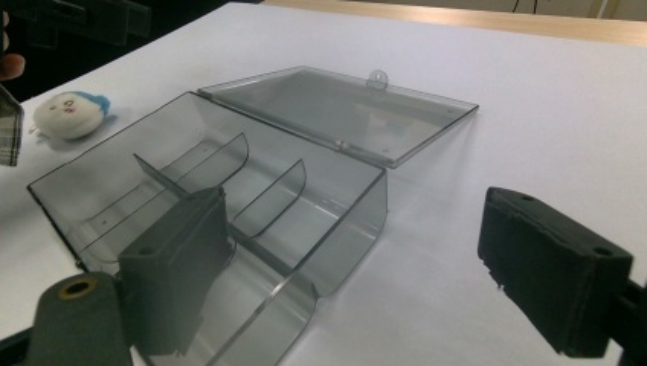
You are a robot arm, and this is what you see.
What is the depth value of the dividers at (267,195) (cm)?

I'd say 19.2 cm.

How far is point (101,98) from me, looking through this camera (cm)?

Around 32.7 cm.

Tell me: point (159,54) or point (475,186), which is nearer the camera?

That's point (475,186).

I need the actual distance from point (159,54) to the dividers at (267,195), not the on-screen one. (in cm)

roughly 37.4 cm

Of point (449,171) and point (547,72), which has the smaller depth?

Pretty sure it's point (449,171).

how far is it point (101,98) to point (449,171)
(in cm)

It's about 33.1 cm.

